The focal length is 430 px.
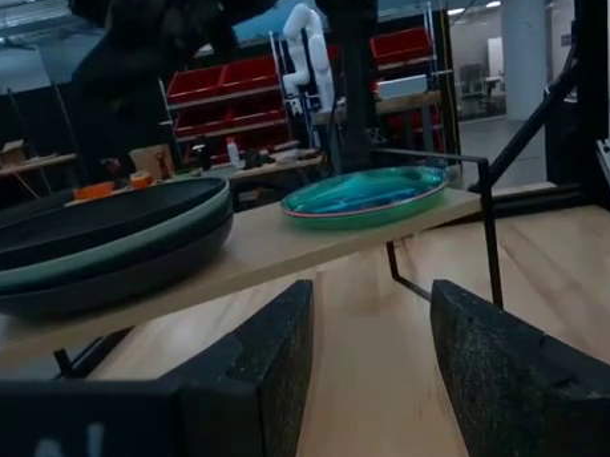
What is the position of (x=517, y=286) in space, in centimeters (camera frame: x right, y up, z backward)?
(25.4, -6.9, -49.3)

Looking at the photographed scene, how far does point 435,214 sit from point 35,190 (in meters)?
4.172

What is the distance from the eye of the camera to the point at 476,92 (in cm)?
447.2

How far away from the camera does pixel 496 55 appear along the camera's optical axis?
14.440 feet

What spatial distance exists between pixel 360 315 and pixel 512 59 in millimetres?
4832

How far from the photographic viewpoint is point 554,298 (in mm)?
453

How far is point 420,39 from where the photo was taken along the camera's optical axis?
123.12 inches

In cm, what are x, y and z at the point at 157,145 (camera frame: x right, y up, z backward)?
(-125.7, 71.3, -380.6)

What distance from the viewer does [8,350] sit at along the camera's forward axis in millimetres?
267

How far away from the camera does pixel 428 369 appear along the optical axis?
0.387 m

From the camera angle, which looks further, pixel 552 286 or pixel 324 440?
pixel 552 286

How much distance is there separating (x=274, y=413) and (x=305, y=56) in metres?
2.699

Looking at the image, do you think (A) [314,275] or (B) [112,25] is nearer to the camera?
(B) [112,25]

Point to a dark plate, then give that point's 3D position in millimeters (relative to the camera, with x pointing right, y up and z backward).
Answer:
[87,219], at (-188, 7, -389)

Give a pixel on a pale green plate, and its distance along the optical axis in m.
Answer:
(112, 255), 0.266 m

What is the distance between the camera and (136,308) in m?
0.284

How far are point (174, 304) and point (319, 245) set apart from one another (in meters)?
0.110

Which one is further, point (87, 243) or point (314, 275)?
point (314, 275)

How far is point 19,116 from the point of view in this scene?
3.919 meters
